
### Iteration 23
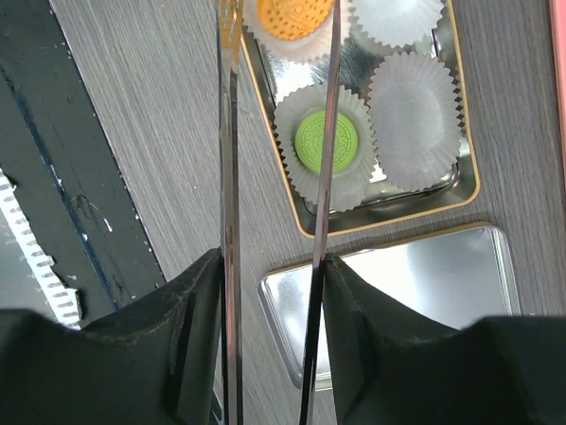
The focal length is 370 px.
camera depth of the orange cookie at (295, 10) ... 23.4 cm
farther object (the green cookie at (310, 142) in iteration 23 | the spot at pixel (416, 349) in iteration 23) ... the green cookie at (310, 142) in iteration 23

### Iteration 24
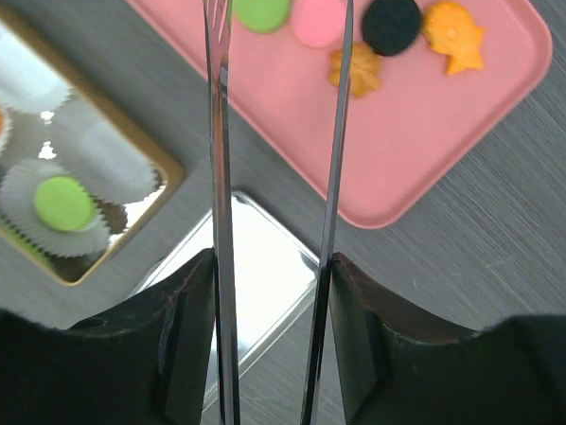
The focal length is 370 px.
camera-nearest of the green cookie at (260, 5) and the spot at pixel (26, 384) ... the spot at pixel (26, 384)
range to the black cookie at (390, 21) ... 28.1 cm

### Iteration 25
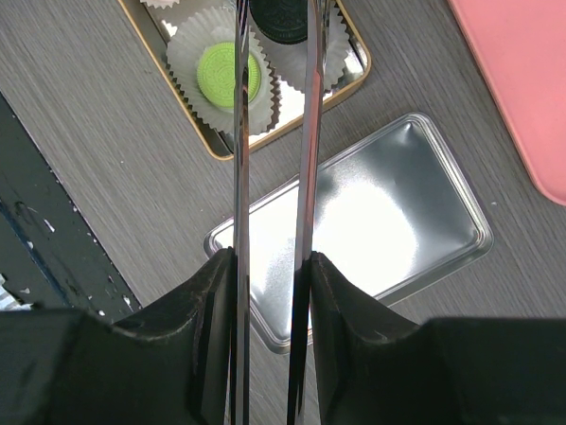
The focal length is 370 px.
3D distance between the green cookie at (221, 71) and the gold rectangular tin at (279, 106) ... 4.8 cm

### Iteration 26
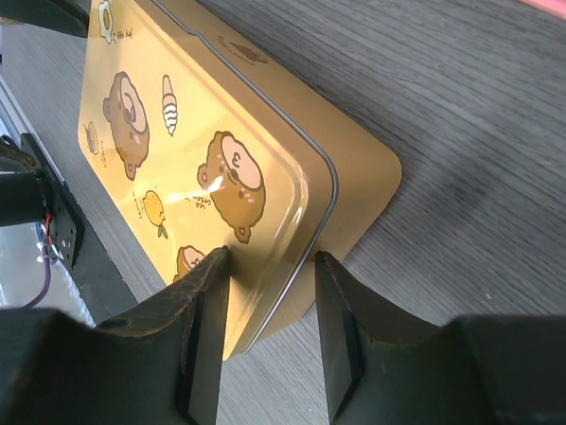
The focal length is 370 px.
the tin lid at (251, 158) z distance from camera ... 12.6 cm
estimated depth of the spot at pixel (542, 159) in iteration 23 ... 25.7 cm
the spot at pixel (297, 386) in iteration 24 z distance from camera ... 34.8 cm
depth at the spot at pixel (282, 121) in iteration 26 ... 13.1 cm
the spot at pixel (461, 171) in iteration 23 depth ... 25.9 cm
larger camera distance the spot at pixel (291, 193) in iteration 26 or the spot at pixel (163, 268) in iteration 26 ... the spot at pixel (163, 268) in iteration 26
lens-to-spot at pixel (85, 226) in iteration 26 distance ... 40.6 cm
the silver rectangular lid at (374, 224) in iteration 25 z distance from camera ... 28.3 cm
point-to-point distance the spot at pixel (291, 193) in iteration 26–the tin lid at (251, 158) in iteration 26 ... 2.1 cm
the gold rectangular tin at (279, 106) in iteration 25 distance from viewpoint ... 25.7 cm
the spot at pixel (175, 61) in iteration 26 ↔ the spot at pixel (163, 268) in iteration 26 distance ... 9.9 cm
